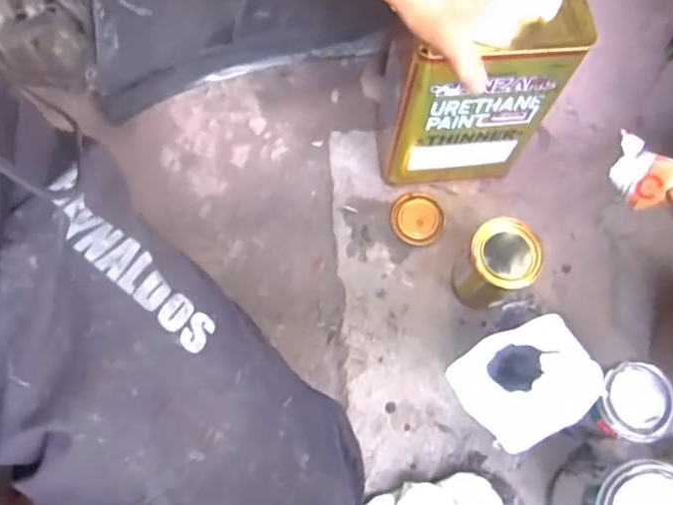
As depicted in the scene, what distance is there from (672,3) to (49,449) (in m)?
0.912

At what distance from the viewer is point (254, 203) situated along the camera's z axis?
2.453 ft

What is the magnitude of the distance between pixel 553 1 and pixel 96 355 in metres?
0.488

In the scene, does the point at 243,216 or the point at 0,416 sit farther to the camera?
the point at 243,216

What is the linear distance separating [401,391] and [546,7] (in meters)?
0.421

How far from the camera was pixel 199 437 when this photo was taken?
41.2cm

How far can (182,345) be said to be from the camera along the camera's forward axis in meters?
0.425

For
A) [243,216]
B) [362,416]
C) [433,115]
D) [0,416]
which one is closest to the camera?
[0,416]

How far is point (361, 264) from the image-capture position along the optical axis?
28.09 inches

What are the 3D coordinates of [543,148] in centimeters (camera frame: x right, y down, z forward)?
(26.7, -13.4, 75.0)

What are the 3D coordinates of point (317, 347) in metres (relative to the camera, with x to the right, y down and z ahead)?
(-0.022, 0.110, 0.681)

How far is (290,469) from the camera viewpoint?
42.9 centimetres

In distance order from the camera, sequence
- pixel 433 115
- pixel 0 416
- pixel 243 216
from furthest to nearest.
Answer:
pixel 243 216 → pixel 433 115 → pixel 0 416

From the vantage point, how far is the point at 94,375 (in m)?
0.399

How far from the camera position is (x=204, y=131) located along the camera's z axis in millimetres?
786

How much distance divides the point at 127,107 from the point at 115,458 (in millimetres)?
492

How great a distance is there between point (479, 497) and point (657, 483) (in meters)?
0.174

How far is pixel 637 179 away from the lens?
537 millimetres

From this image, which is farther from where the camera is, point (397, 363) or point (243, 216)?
point (243, 216)

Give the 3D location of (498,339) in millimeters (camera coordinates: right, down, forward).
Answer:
(139, 75, 503)

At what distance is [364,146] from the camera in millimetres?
753

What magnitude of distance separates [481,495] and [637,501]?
0.519ft
